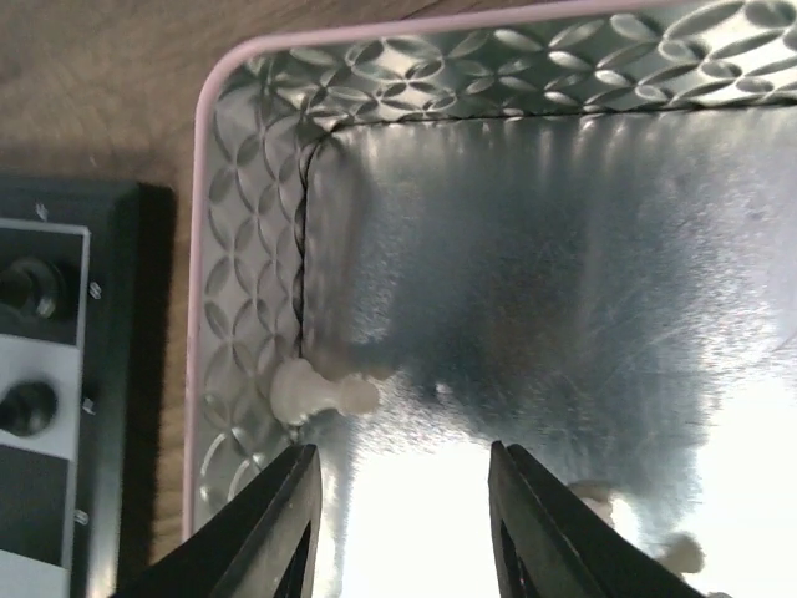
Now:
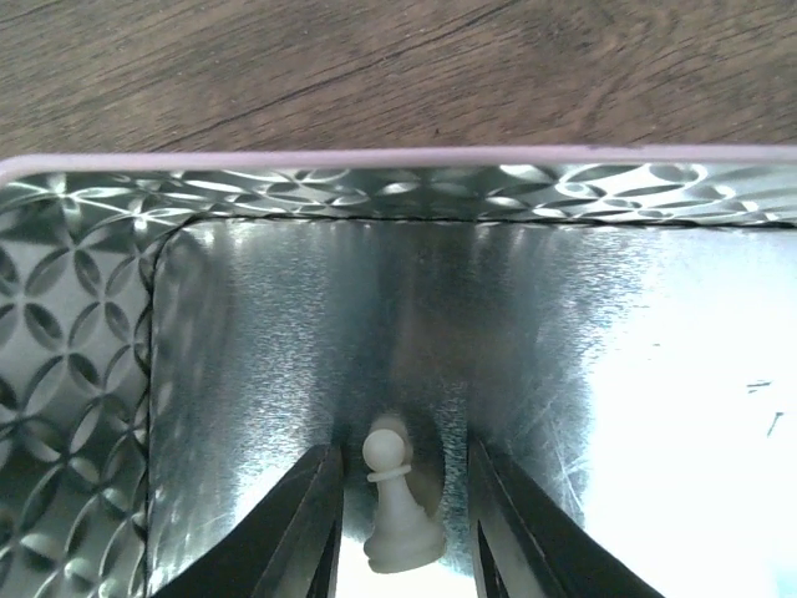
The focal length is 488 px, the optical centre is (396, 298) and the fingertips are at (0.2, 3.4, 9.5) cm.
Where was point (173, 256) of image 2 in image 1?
[321, 160]
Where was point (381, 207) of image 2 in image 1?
[500, 97]
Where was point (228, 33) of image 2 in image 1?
out of view
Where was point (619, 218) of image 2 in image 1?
[718, 98]
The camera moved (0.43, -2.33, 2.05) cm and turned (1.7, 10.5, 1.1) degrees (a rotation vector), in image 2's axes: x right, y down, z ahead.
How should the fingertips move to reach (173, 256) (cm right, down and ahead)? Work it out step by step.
Match in image 1: (321, 160)
Lens distortion: small
Without the rotation = (321, 160) rotated by (-1.7, -10.5, -1.1) degrees = (224, 172)
Disparity in y = 172 - 256 = -84 px
Pixels from centre = 172 - 298 = -126 px
Depth = (focal length * move down - pixels from centre * move ahead) / disparity = (488 * (-2.33) - (-126) * 2.05) / (-84) = (-1137.04 - (-258.3)) / (-84) = -878.74 / (-84) = 10.5 cm
Right of the camera = (x - centre x) * depth / focal length = (173 - 396) * 10.5 / 488 = -4.8 cm
Down from the camera = (y - centre y) * depth / focal length = (256 - 298) * 10.5 / 488 = -0.9 cm
Offset = (right, down, depth) - fingertips = (-4.8, -0.9, 10.5) - (0.2, 3.4, 9.5) = (-5.0, -4.3, 1.0) cm
If I closed now, would that point be between the fingertips? no
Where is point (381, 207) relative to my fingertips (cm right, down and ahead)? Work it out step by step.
Match in image 1: (500, 97)
Lens distortion: small
Without the rotation = (500, 97) rotated by (-1.7, -10.5, -1.1) degrees = (405, 117)
Disparity in y = 117 - 207 = -90 px
Pixels from centre = 117 - 298 = -181 px
Depth = (focal length * move down - pixels from centre * move ahead) / disparity = (488 * (-2.33) - (-181) * 2.05) / (-90) = (-1137.04 - (-371.05)) / (-90) = -765.99 / (-90) = 8.5 cm
Right of the camera = (x - centre x) * depth / focal length = (381 - 396) * 8.5 / 488 = -0.3 cm
Down from the camera = (y - centre y) * depth / focal length = (207 - 298) * 8.5 / 488 = -1.6 cm
Offset = (right, down, depth) - fingertips = (-0.3, -1.6, 8.5) - (0.2, 3.4, 9.5) = (-0.5, -5.0, -1.0) cm
If I closed now, would that point be between the fingertips? no
